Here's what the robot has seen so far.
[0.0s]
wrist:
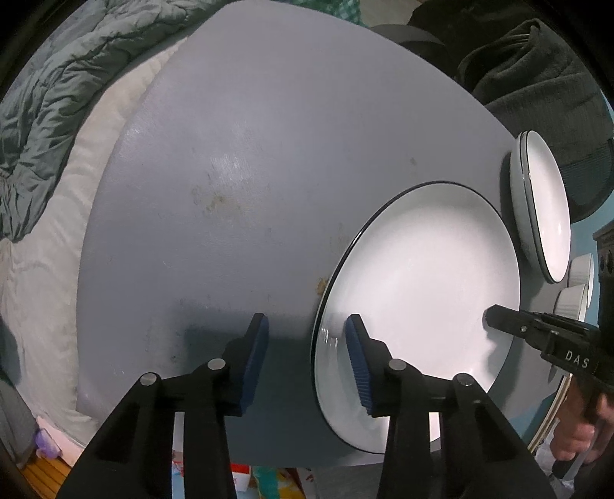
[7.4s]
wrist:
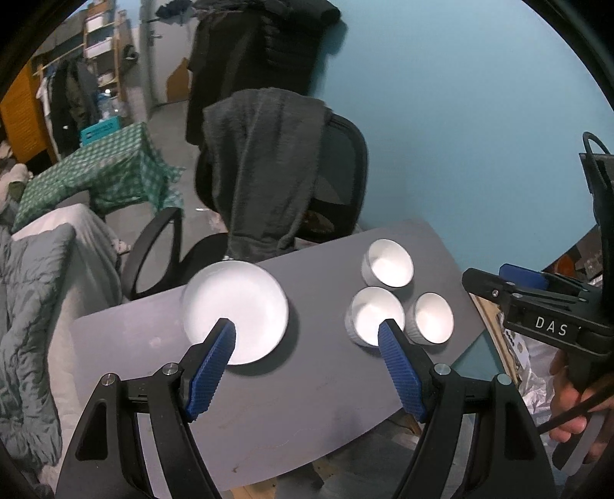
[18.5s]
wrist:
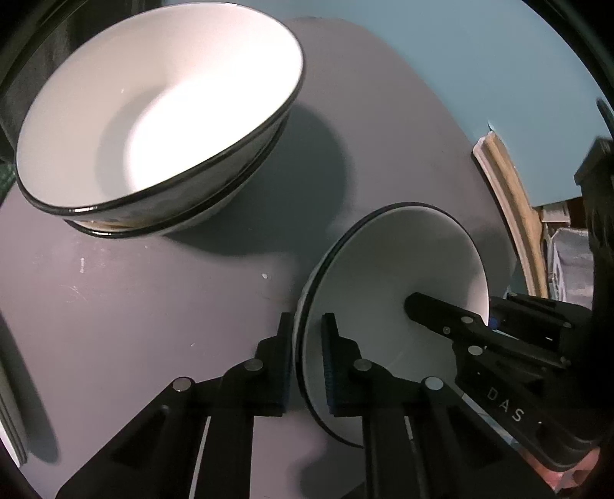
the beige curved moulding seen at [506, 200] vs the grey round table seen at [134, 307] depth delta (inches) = 3.7
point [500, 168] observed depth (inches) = 7.4
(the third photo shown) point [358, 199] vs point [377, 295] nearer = point [377, 295]
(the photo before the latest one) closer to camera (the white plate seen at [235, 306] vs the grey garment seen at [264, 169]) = white plate
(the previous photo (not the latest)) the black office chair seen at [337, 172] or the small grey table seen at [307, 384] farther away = black office chair
